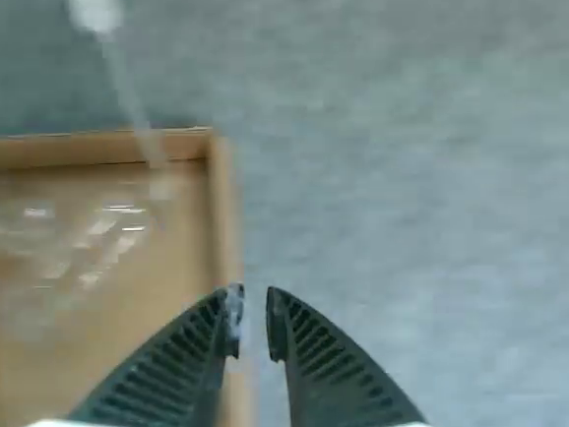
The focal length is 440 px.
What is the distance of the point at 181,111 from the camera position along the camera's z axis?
273 millimetres

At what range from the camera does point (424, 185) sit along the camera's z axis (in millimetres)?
264

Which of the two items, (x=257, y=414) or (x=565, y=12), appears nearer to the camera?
(x=257, y=414)

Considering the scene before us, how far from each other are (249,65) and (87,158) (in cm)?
11.2

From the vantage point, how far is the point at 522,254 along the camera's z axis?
256mm

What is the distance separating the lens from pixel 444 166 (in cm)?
26.5

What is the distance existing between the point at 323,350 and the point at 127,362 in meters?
0.042

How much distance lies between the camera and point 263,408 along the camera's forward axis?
25.1cm

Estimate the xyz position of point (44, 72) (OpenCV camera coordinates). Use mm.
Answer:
(-149, -88, 279)

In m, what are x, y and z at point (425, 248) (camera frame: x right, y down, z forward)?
(0.082, 0.020, 0.259)

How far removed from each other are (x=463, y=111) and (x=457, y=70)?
26 millimetres

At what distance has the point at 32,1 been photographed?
0.284 m

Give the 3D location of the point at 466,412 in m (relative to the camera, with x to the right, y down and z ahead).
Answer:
(0.101, 0.111, 0.246)

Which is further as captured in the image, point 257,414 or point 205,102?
point 205,102

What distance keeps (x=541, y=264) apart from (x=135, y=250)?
0.777 ft

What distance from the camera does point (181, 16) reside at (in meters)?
0.280

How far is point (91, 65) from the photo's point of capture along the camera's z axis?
27.8cm

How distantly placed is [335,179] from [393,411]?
191mm

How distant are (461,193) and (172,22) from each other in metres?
0.206

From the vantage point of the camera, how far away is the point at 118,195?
0.268 m
